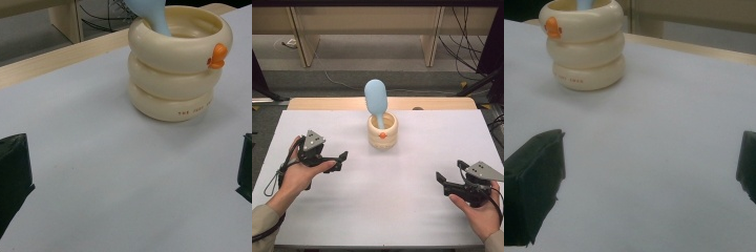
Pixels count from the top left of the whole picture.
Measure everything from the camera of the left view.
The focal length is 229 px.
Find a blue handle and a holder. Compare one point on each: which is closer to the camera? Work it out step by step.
Blue handle: pixel (153, 16), depth: about 22.8 cm
Holder: pixel (178, 63), depth: about 20.4 cm
Comparison: 20.4 < 22.8
Closer: holder
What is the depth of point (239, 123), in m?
0.269
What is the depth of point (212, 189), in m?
0.210
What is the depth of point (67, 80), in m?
0.332
